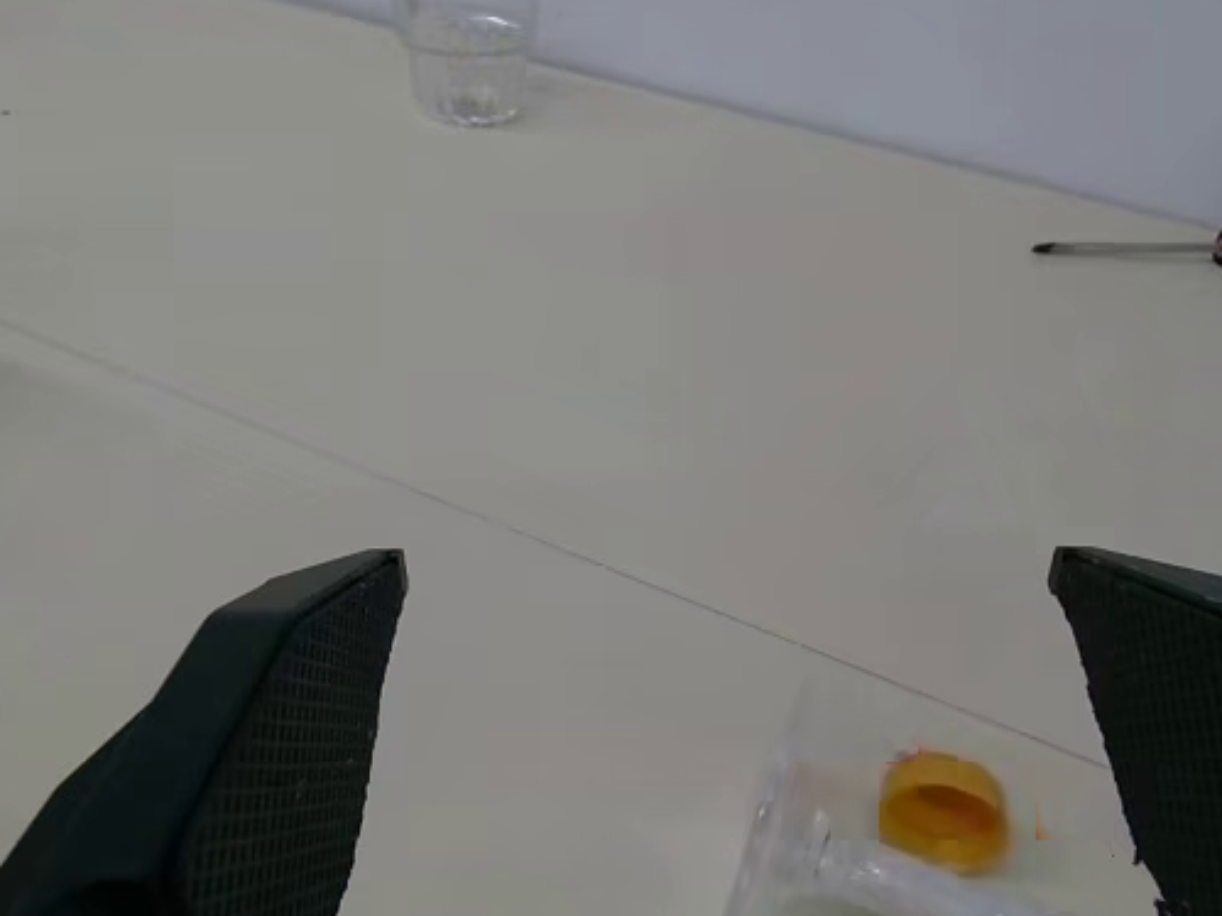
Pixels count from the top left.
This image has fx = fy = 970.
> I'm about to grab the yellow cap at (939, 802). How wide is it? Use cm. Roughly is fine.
3 centimetres.
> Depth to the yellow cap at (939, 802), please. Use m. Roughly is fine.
0.24 metres.
